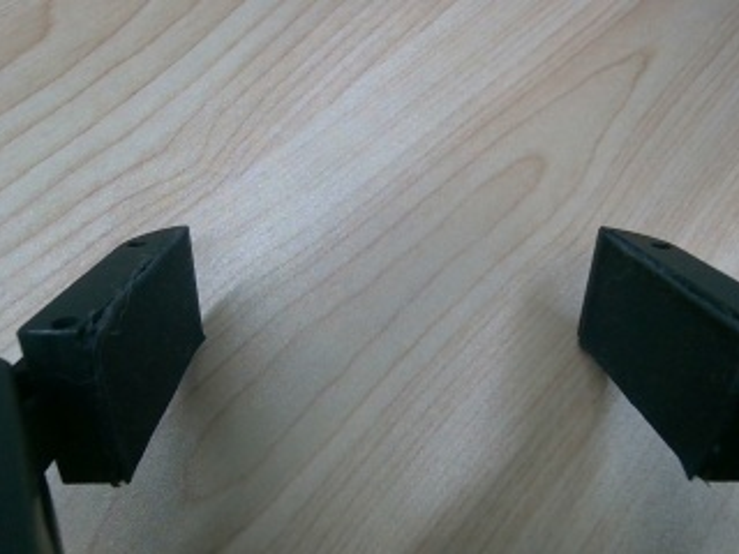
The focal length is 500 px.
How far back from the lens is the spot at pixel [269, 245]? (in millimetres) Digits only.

112

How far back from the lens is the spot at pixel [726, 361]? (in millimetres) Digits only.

66

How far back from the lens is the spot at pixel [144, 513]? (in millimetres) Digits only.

90

